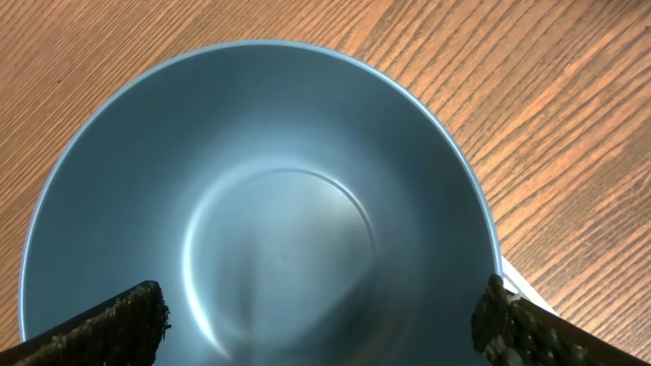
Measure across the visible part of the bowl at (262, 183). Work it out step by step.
Physical size ≈ 15.4 cm
Edges: (38, 202), (485, 202)
Apparent size = 485 − 38 = 447 px
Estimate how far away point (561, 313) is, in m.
0.184
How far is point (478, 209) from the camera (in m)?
0.106
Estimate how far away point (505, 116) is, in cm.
20.2
